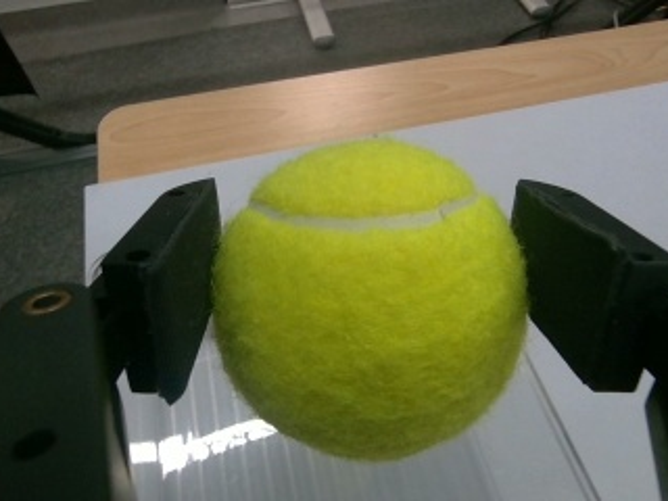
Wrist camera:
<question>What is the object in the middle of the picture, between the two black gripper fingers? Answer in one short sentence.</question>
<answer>It is a tennis ball.</answer>
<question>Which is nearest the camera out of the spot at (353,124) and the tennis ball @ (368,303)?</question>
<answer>The tennis ball @ (368,303)</answer>
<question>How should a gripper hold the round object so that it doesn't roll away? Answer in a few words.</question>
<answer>Squeeze gently from both sides.</answer>
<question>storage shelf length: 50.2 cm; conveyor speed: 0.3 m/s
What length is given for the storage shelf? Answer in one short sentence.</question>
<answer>The storage shelf is 50.2 cm long.</answer>
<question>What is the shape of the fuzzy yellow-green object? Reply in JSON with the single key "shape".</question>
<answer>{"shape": "sphere"}</answer>
